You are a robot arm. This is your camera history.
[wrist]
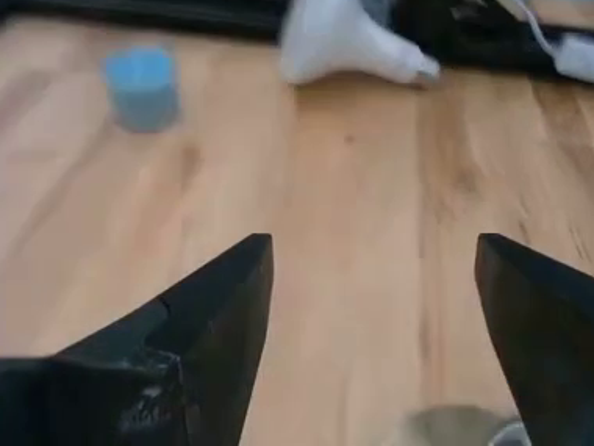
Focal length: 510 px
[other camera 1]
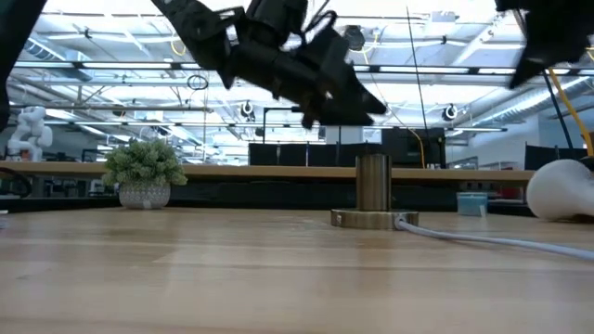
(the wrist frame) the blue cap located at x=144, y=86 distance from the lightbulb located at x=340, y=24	14.3 centimeters
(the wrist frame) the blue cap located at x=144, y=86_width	4.5 centimeters
